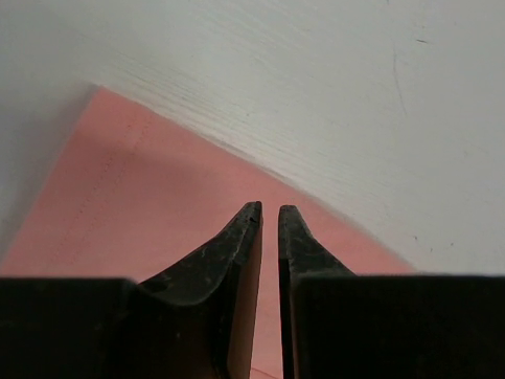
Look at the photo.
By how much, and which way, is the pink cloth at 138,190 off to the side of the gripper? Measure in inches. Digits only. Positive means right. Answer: -2.5
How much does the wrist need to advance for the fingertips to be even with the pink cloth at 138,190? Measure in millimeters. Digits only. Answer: 33
